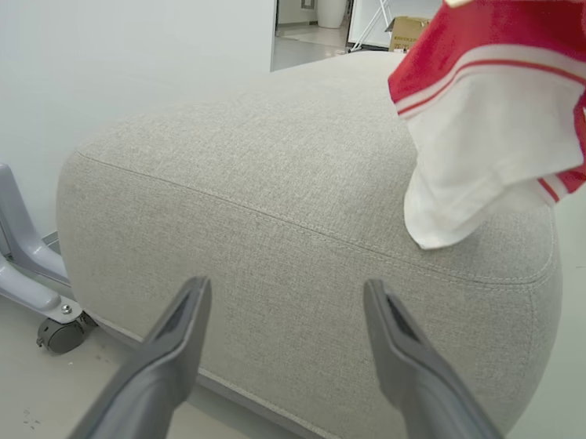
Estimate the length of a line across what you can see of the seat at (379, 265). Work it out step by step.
Physical size ≈ 48.4 cm
Opposite edges: (132, 119), (546, 364)
Size in the image = √((546 − 132)² + (364 − 119)²) = 481 px
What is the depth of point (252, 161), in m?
0.376
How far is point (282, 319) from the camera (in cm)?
34.3
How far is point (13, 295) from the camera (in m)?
0.590
